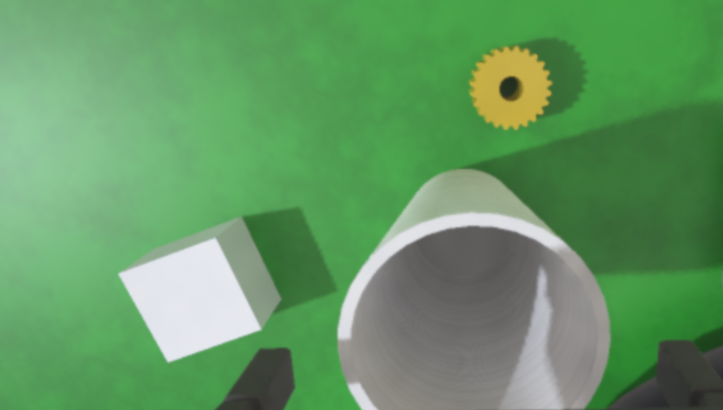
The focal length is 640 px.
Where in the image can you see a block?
(203, 290)

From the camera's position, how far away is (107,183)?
270 mm

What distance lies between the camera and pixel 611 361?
0.853 feet

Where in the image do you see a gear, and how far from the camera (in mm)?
(527, 90), 220 mm

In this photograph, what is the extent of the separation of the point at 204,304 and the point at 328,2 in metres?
0.119

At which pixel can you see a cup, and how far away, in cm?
[472, 308], 22.8 cm

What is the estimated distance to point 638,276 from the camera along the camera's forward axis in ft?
0.819

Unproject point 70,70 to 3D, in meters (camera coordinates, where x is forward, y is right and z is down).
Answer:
(0.261, -0.106, -0.049)

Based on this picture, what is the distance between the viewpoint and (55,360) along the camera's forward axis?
292mm

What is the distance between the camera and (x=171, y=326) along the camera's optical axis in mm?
248

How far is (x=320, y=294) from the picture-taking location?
270 millimetres

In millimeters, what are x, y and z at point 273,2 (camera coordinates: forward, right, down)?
(245, -30, -73)

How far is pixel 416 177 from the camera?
0.253 metres

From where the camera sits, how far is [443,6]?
0.236 m

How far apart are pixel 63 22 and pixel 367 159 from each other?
119 millimetres
